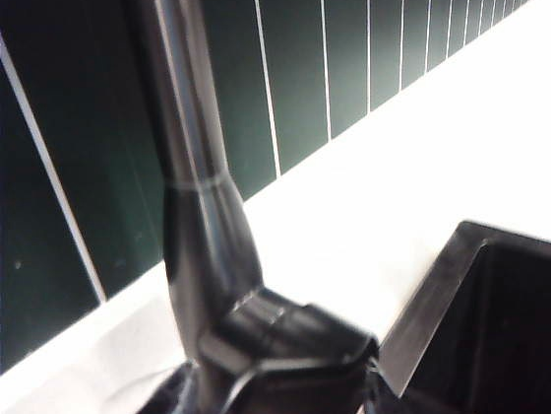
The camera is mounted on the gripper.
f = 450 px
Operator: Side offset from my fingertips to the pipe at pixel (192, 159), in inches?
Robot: Left by 1.5 in
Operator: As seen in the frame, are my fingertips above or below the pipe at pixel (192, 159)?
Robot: Below
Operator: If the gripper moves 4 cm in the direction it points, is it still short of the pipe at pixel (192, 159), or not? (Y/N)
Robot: Y
